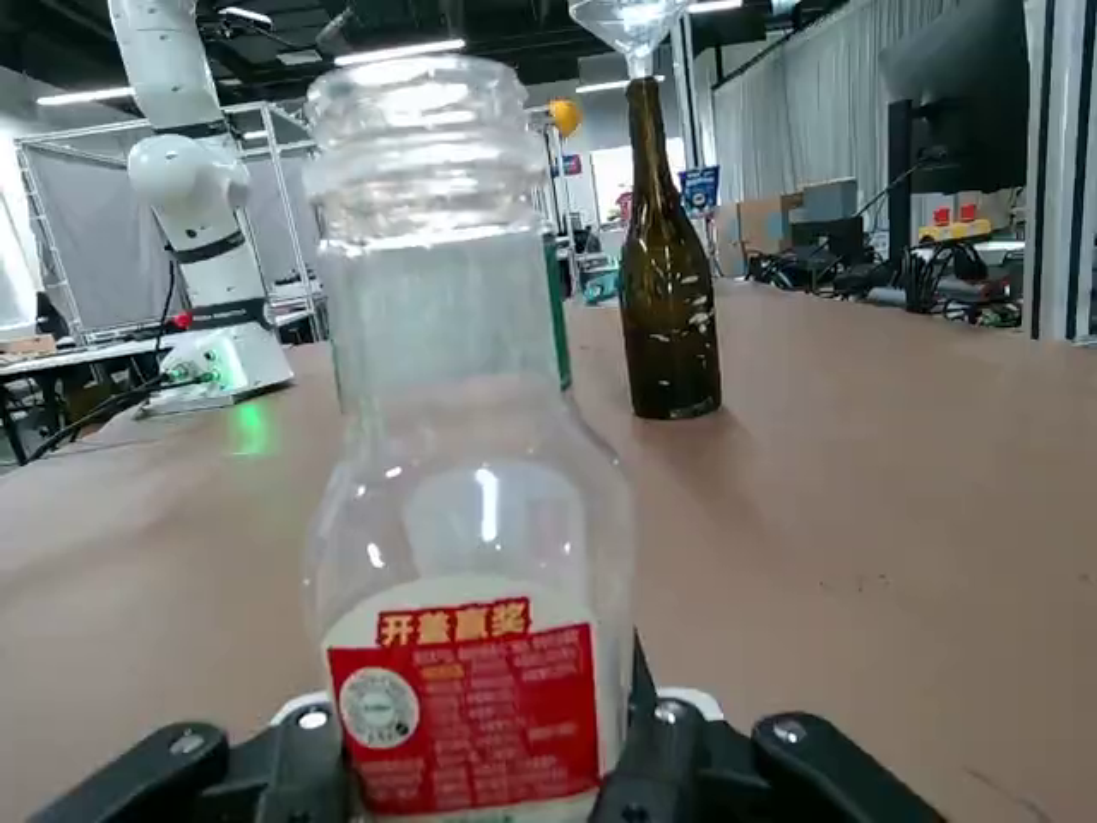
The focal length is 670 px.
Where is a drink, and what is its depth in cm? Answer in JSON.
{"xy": [465, 513], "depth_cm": 10.0}
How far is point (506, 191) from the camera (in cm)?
10.7
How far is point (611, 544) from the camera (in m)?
0.11
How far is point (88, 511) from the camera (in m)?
0.61
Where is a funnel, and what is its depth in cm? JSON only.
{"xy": [631, 26], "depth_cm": 56.3}
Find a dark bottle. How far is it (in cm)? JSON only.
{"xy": [665, 292], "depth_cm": 58.1}
